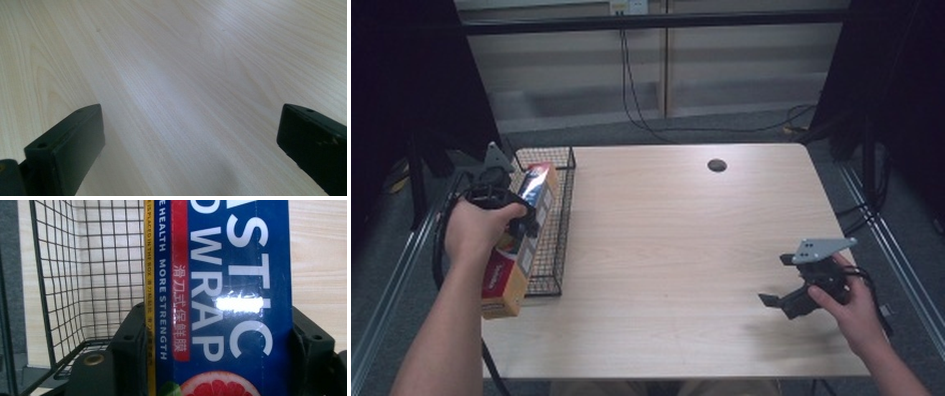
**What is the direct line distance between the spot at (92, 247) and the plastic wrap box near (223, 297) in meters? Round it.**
0.21 m or so.

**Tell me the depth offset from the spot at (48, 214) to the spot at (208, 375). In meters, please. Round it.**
Close to -0.17 m.

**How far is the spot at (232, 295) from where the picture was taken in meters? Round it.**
That's 0.06 m.

